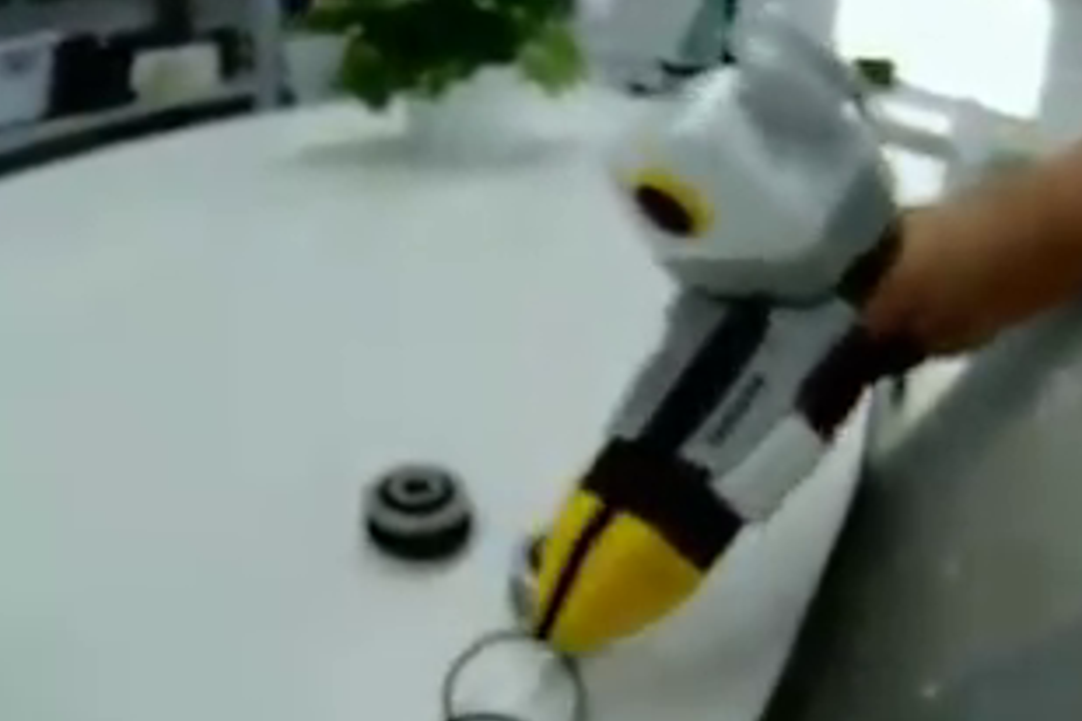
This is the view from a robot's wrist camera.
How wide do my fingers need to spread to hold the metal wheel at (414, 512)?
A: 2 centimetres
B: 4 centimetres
B
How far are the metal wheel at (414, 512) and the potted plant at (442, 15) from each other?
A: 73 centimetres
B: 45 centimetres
A
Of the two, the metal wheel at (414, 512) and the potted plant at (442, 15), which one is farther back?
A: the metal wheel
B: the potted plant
B
